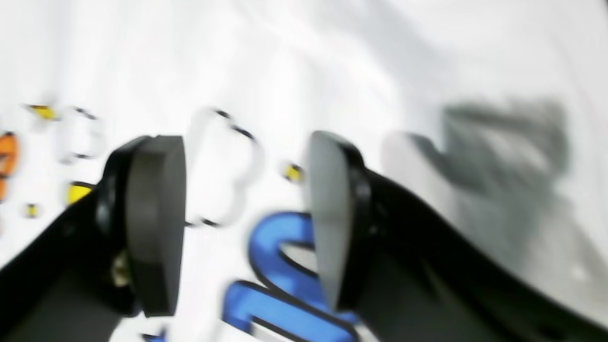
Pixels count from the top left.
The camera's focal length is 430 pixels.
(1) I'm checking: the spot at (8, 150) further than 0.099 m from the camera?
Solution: Yes.
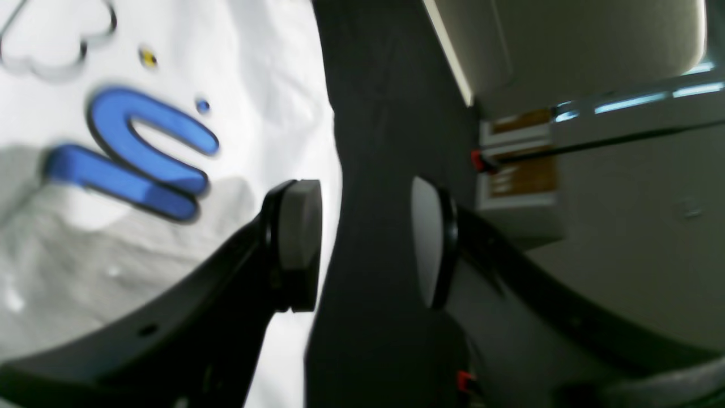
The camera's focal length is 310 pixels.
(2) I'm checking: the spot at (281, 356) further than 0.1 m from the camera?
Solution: Yes.
